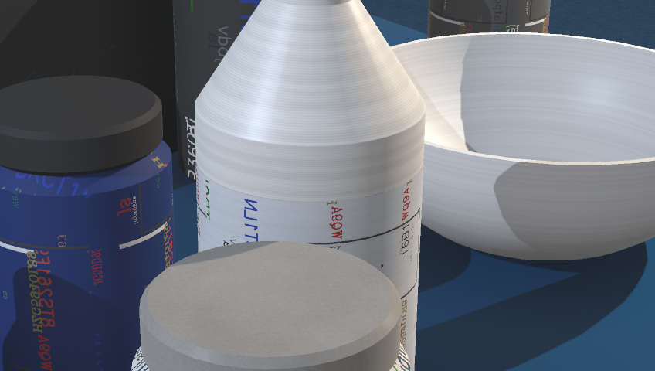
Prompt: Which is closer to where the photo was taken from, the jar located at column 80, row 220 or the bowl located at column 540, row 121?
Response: The jar.

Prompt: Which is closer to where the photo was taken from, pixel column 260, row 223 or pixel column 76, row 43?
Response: Pixel column 260, row 223.

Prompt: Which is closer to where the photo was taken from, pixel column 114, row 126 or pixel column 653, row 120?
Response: Pixel column 114, row 126.

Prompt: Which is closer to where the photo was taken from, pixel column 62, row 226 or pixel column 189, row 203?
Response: Pixel column 62, row 226.

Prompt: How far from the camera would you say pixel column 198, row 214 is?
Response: 39.5 cm.

